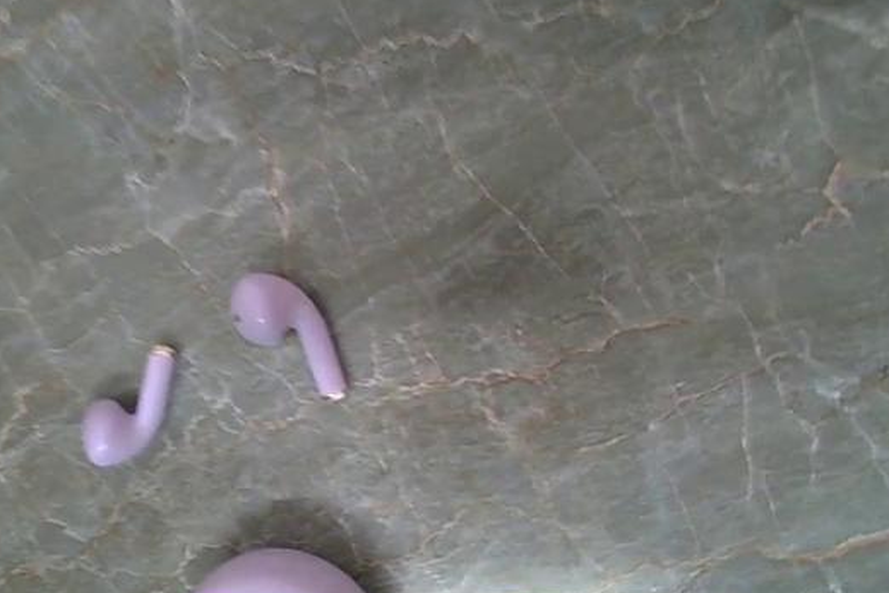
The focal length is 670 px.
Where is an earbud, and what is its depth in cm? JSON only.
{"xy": [271, 307], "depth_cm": 14.0}
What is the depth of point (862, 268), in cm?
12.3
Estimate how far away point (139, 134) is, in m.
0.15
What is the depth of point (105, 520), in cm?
17.3
